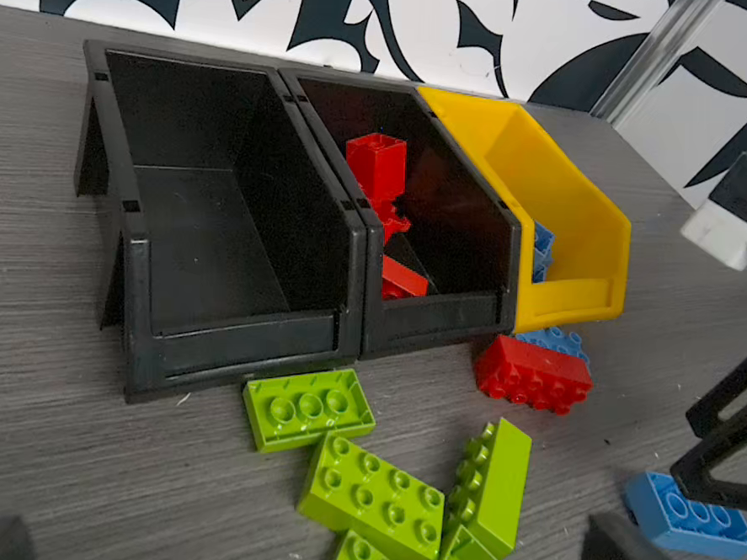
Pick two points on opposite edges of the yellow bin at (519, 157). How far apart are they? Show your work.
True size ≈ 19.3 cm
Edges: (502, 100), (590, 320)
Size in pixels = sqrt((590 - 502)^2 + (320 - 100)^2) = 237 px
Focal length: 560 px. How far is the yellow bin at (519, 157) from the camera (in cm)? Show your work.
Distance = focal length * true size / size in pixels = 560 * 19.3 / 237 = 45.6 cm
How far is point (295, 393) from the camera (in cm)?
28.9
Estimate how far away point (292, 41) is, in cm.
61.4
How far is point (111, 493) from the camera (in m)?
0.240
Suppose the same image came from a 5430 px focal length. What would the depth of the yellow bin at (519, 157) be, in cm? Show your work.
Distance = focal length * true size / size in pixels = 5430 * 19.3 / 237 = 442.2 cm
